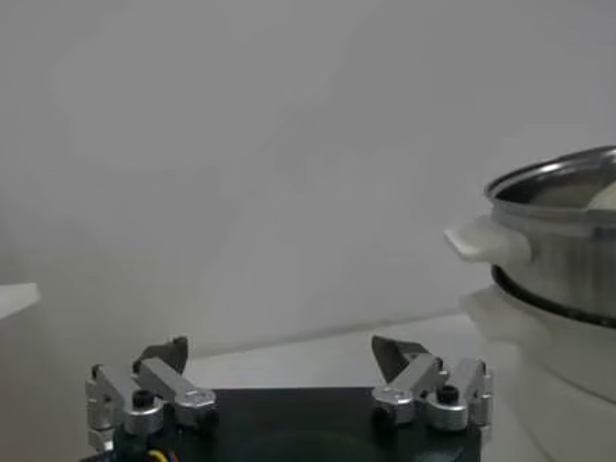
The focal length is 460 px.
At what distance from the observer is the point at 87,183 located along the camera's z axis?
66.8 centimetres

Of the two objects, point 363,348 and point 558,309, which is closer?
point 558,309

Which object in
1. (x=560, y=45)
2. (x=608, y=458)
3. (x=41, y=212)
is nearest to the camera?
(x=608, y=458)

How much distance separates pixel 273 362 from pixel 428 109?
406 millimetres

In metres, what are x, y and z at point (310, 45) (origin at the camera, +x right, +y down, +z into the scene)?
(0.002, -0.249, 0.622)

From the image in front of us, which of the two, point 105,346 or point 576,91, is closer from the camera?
point 576,91

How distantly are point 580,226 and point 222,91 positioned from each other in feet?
1.605

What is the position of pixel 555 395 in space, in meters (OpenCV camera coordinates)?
(0.175, 0.117, 0.343)

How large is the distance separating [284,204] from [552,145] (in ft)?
1.198

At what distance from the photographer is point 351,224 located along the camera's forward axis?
0.675m

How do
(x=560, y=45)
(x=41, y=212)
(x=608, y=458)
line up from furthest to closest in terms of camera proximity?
(x=41, y=212) > (x=560, y=45) > (x=608, y=458)

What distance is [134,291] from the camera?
2.310 feet

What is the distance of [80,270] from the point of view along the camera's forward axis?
699 millimetres

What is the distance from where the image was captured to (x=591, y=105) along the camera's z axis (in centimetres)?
63.1

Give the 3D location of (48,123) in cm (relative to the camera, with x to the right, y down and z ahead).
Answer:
(-39.0, -16.2, 64.9)

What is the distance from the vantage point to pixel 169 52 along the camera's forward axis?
2.056ft

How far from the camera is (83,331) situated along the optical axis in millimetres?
722

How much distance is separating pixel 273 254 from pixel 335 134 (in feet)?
0.643

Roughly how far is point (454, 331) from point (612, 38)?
416mm

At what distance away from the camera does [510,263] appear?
33.4 cm

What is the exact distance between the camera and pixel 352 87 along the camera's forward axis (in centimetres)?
63.3

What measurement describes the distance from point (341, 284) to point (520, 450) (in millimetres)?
338

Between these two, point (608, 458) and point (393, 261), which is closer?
point (608, 458)
